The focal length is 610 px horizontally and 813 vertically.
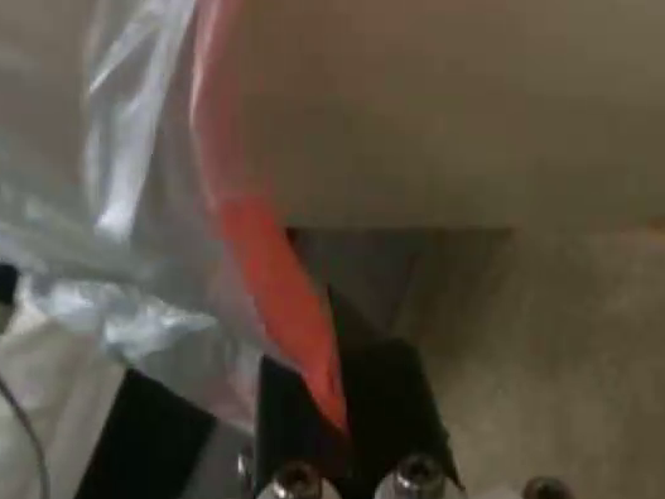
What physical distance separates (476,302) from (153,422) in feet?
1.265

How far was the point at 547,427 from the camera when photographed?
1.973 ft

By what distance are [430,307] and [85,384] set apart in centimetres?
43.6

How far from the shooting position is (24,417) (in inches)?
19.69

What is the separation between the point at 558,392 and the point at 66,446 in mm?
464

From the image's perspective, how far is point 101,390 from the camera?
0.550m

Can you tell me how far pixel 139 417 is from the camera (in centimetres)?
58.3

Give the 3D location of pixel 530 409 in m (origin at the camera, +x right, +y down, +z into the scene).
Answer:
(0.195, 0.120, 0.624)

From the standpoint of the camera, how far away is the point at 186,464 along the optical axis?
2.049 feet

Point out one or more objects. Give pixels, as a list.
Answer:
- cream trash can wall (563,24)

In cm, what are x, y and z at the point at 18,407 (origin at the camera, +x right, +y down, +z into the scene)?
(-26.6, 10.0, 49.7)

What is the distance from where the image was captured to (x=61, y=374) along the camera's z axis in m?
0.522

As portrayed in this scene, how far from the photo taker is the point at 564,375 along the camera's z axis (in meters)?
0.611

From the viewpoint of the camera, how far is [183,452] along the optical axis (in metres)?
0.620
